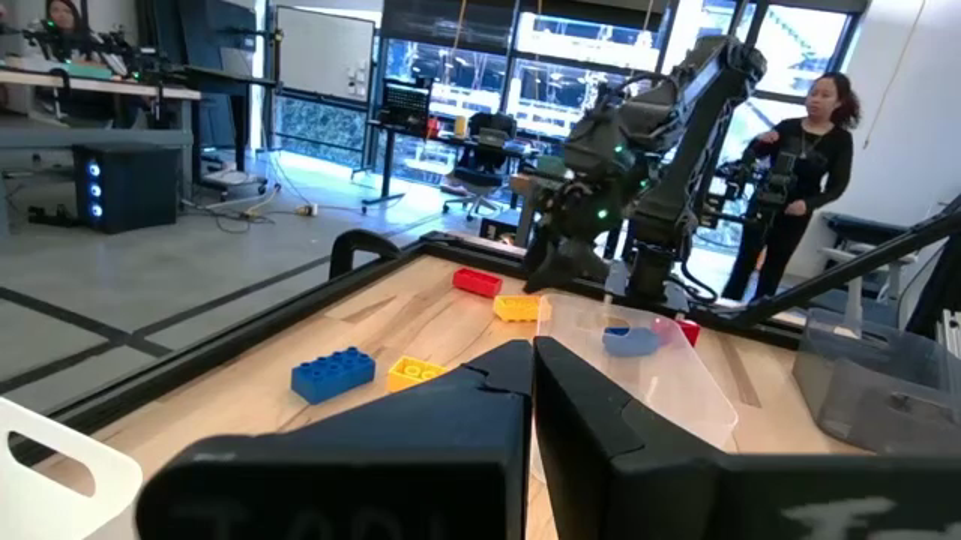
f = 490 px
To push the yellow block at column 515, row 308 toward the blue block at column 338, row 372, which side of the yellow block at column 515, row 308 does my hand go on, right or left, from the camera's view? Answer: right
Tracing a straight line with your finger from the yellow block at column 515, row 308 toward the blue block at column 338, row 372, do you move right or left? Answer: left
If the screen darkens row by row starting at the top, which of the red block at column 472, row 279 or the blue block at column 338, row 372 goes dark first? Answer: the red block
